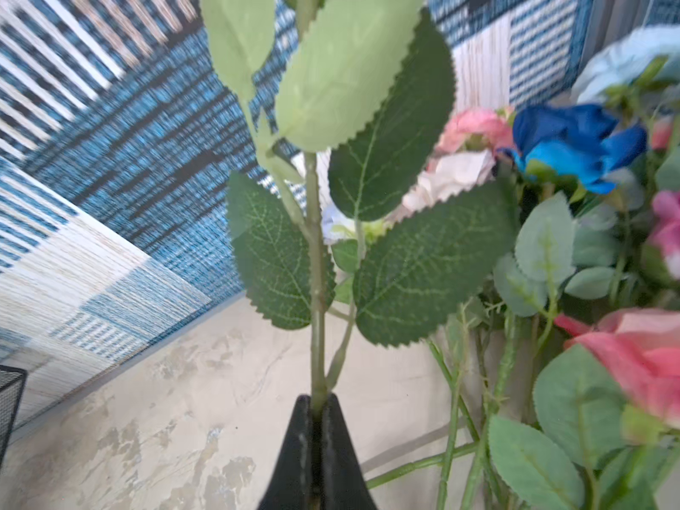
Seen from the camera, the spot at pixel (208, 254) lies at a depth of 366 millimetres.
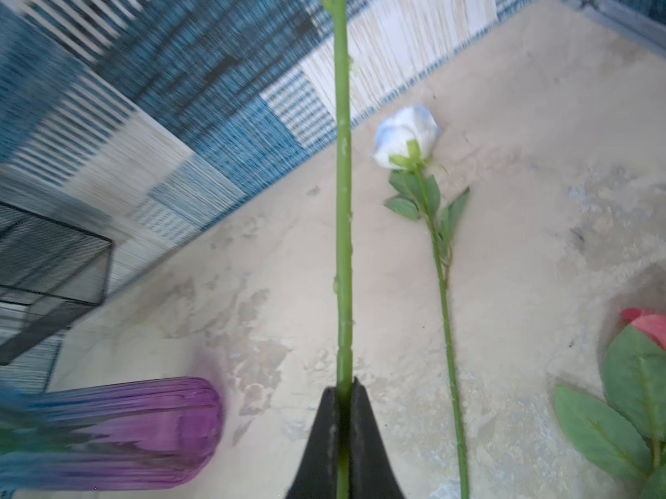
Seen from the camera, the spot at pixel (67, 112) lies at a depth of 385 millimetres.
